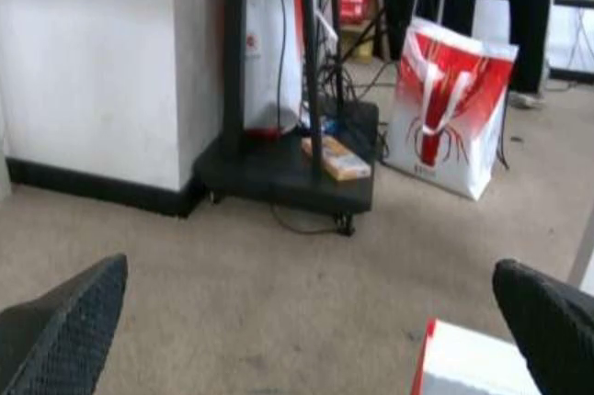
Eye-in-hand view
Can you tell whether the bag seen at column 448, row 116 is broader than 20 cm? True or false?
True.

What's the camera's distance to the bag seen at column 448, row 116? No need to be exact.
Approx. 117 cm.

